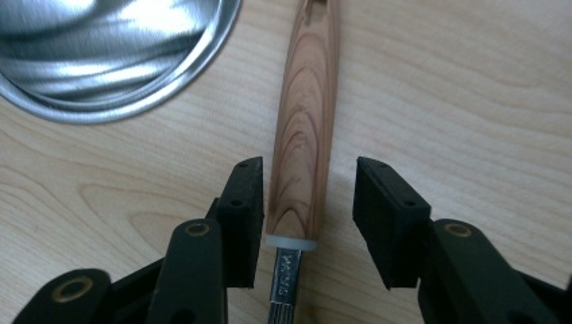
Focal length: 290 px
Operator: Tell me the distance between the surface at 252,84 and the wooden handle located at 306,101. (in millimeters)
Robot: About 40 mm apart.
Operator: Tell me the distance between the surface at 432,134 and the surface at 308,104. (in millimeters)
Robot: About 62 mm apart.
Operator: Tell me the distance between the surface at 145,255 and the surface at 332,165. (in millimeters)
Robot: About 93 mm apart.
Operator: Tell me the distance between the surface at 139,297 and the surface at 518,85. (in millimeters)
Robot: About 165 mm apart.
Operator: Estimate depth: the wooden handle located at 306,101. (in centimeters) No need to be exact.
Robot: 11 cm.
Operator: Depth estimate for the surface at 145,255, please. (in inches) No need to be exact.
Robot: I'd estimate 5 in.
